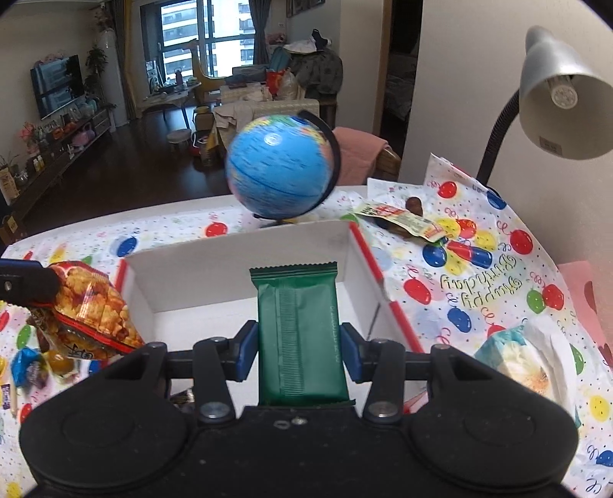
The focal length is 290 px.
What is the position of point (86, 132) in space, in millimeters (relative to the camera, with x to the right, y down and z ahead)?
(-2797, -1681, 2666)

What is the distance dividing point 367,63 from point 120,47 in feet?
13.08

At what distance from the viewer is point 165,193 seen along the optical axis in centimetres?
199.1

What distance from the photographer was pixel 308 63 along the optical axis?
1.60 m

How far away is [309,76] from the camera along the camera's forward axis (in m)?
1.64

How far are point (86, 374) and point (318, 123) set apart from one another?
459mm

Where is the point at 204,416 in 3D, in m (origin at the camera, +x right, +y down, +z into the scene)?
(-0.021, 0.034, 0.053)

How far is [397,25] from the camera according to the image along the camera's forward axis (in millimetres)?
3272

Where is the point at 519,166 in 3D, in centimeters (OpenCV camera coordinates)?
(52.7, -22.9, 50.8)

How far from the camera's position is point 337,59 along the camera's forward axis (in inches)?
61.65

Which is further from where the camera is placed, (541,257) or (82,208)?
(82,208)

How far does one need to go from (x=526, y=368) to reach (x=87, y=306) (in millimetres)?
399

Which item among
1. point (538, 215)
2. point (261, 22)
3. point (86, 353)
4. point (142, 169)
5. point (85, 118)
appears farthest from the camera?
point (261, 22)

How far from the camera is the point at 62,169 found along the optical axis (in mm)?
2239

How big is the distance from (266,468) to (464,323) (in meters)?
0.39

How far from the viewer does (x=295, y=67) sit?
178.3 cm

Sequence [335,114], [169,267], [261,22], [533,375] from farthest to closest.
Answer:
[261,22] → [335,114] → [169,267] → [533,375]

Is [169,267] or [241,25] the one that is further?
[241,25]

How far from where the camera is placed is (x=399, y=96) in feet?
9.46

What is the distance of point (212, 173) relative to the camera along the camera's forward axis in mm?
2191

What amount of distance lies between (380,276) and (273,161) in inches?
6.74

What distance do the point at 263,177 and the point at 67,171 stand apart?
12.236 feet

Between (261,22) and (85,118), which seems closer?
(85,118)
